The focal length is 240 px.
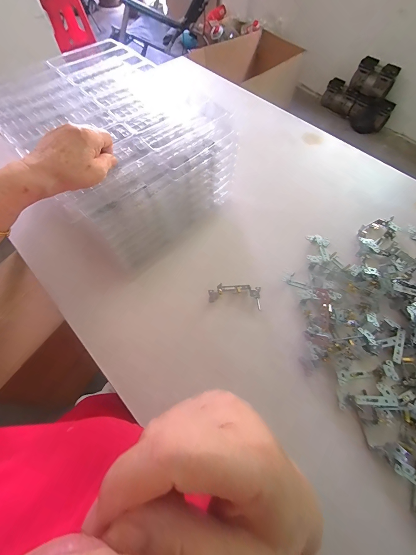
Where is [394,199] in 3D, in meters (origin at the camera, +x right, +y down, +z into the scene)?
(0.490, -0.204, 0.638)

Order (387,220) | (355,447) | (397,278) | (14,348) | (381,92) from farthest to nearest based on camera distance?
(381,92) → (14,348) → (387,220) → (397,278) → (355,447)

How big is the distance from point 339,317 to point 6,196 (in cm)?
54.3

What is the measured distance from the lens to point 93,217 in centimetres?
40.4

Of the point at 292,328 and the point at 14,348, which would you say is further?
the point at 14,348

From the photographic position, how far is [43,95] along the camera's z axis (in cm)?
50.9

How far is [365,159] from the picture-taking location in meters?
0.729

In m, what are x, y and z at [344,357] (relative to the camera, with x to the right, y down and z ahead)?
(0.231, 0.135, 0.412)

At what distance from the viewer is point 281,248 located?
0.574m

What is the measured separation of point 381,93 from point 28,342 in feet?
9.135

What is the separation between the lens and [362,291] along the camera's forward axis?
1.679 feet

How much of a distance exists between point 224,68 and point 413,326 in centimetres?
240.5

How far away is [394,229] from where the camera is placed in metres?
0.568

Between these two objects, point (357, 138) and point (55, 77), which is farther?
point (357, 138)

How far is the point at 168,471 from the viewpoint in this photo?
9.7 centimetres

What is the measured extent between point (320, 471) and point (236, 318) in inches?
10.92

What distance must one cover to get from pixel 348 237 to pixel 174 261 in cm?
42.2

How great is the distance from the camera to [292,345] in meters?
0.463

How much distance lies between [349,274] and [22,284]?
99.1 cm

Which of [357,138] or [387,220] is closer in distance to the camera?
[387,220]

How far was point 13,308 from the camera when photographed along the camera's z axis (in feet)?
2.632

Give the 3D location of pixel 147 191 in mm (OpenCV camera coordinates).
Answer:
(-106, -150, 424)

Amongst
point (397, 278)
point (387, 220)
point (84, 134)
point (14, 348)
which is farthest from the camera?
point (14, 348)
